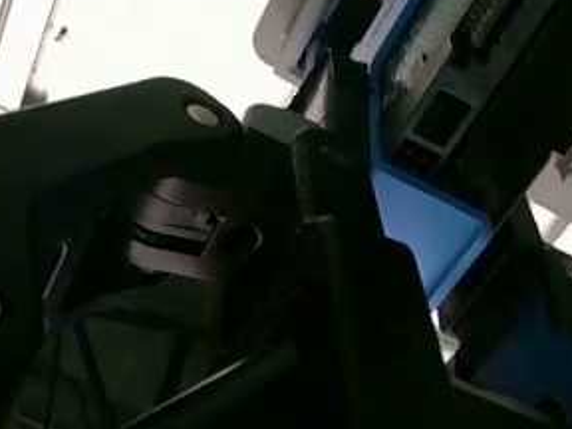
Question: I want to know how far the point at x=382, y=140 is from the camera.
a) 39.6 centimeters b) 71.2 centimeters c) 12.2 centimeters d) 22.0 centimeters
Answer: c

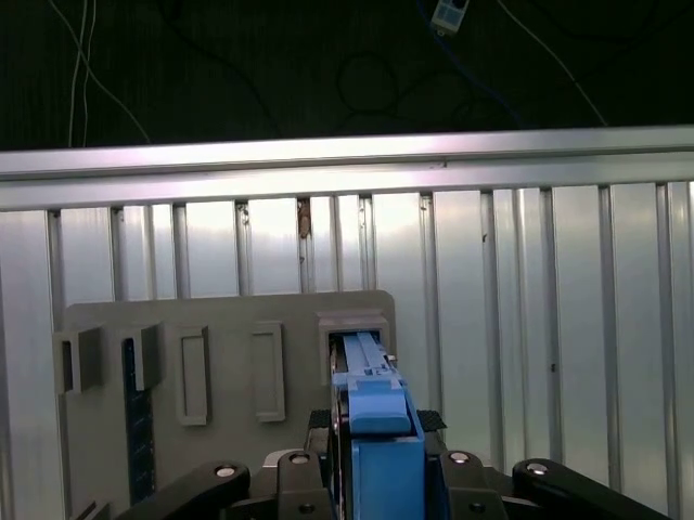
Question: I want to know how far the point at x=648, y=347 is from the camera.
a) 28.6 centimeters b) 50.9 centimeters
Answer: a

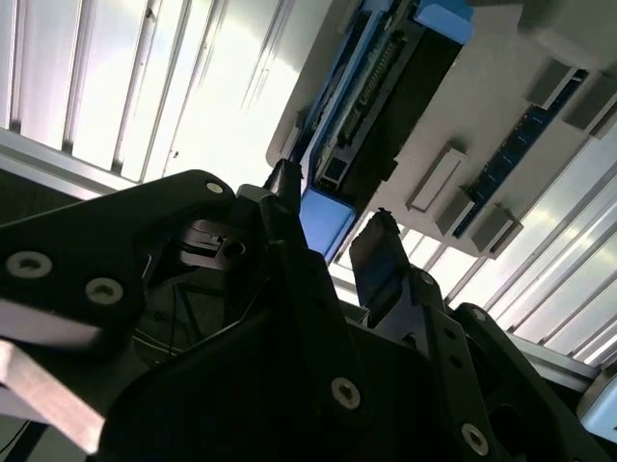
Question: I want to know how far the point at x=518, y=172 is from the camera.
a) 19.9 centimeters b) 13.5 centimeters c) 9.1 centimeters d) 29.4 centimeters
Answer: d

